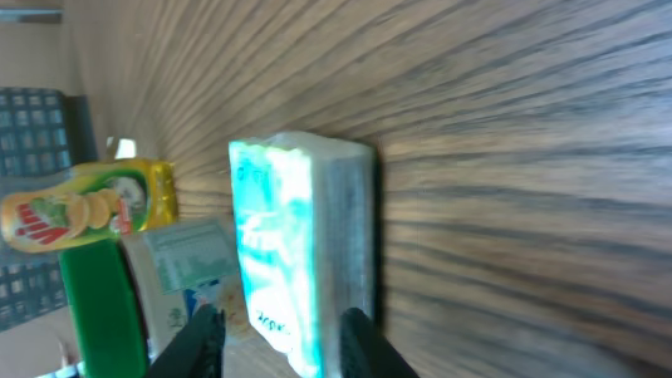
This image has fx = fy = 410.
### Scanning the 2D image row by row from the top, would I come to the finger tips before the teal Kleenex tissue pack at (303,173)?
no

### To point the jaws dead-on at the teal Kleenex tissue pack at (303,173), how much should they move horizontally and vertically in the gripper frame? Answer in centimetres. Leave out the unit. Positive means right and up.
(0.3, 2.5)

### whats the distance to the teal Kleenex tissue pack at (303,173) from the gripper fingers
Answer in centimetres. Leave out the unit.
4.0

